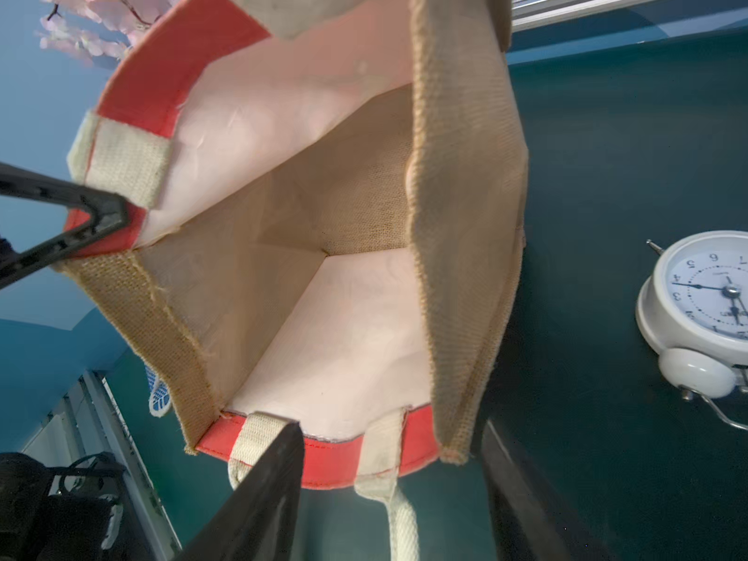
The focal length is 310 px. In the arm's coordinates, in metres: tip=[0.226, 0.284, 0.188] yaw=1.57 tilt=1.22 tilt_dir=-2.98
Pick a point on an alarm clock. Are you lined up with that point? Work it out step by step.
Alarm clock: pixel (734, 306)
Spot straight below the gripper: (495, 522)
Offset right in the image ≈ 0.166 m
Offset up in the image ≈ 0.087 m
Image right, in the arm's axes = (cos(yaw), sin(yaw)) = (cos(1.57), sin(1.57)) = (0.001, 1.000)
Image up, in the arm's axes = (-sin(yaw), cos(yaw)) = (-1.000, 0.001)
Move = offset right × image right + offset up × image up = 0.166 × (0.001, 1.000) + 0.087 × (-1.000, 0.001) = (-0.087, 0.166) m
Goal = tip + move = (0.226, 0.284) + (-0.087, 0.166) = (0.139, 0.450) m
Length of the move = √((-0.087)² + 0.166²) = 0.187 m
Lined up (within 0.02 m)? 0.187 ≥ 0.02, so no
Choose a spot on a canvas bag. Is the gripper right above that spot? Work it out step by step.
Canvas bag: pixel (304, 137)
Spot straight below the gripper: (495, 522)
Offset right in the image ≈ -0.044 m
Offset up in the image ≈ 0.163 m
Image right, in the arm's axes = (cos(yaw), sin(yaw)) = (cos(1.57), sin(1.57)) = (0.001, 1.000)
Image up, in the arm's axes = (-sin(yaw), cos(yaw)) = (-1.000, 0.001)
Move = offset right × image right + offset up × image up = -0.044 × (0.001, 1.000) + 0.163 × (-1.000, 0.001) = (-0.163, -0.044) m
Goal = tip + move = (0.226, 0.284) + (-0.163, -0.044) = (0.063, 0.240) m
Length of the move = √((-0.163)² + (-0.044)²) = 0.169 m
Lined up (within 0.02 m)? 0.169 ≥ 0.02, so no
